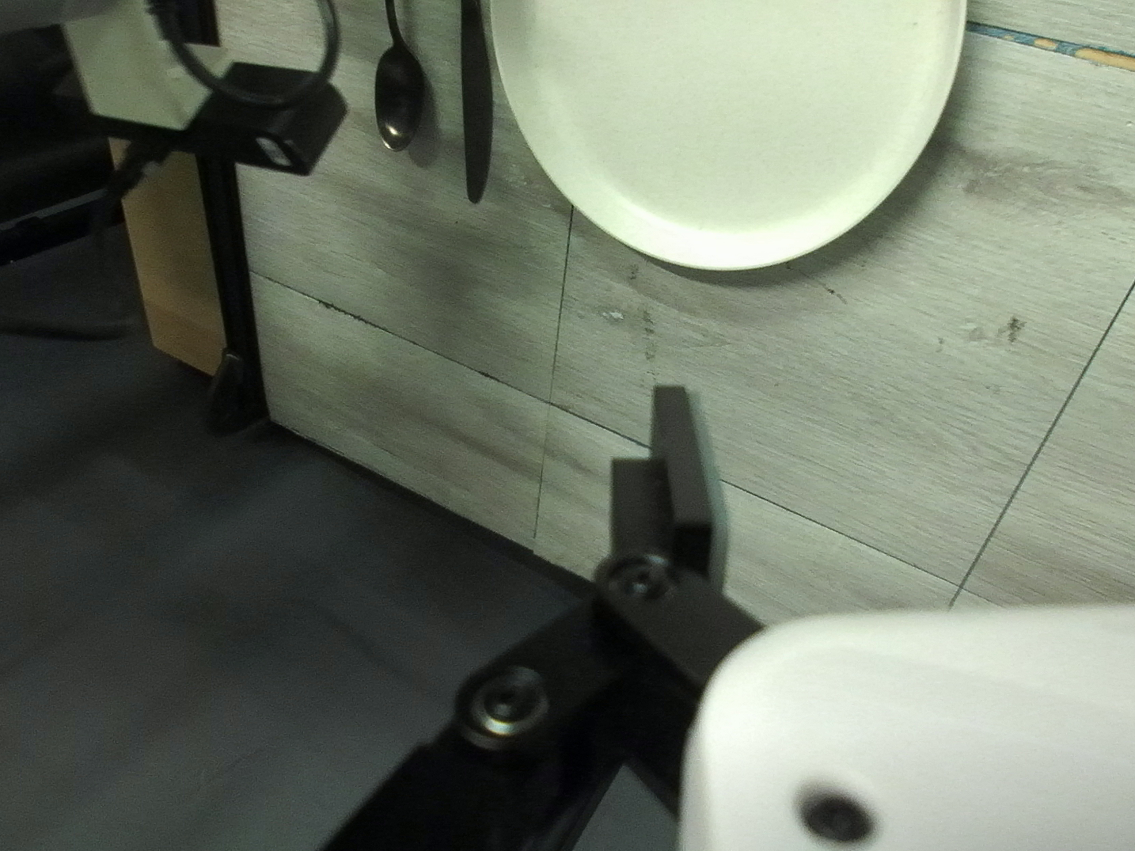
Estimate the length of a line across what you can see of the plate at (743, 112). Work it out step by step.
True span ≈ 23.1 cm
Edge pixels: (522, 135), (931, 135)
Span in pixels = 931 - 522 = 409 px
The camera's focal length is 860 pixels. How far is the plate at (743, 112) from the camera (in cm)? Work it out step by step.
Depth = focal length · true span / span in pixels = 860 · 23.1 / 409 = 48.6 cm
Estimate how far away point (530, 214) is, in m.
0.57
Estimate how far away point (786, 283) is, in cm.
50.2
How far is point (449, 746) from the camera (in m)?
0.09
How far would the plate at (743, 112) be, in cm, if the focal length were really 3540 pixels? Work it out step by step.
Depth = focal length · true span / span in pixels = 3540 · 23.1 / 409 = 199.9 cm
